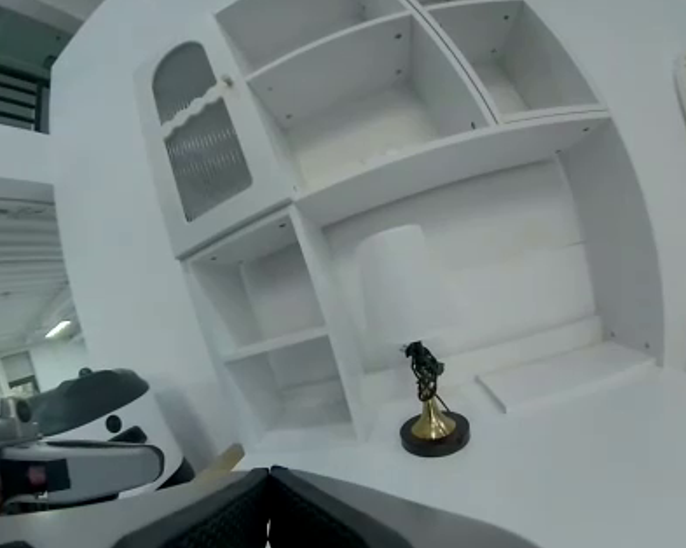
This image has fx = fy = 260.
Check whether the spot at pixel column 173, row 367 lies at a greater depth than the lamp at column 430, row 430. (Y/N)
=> Y
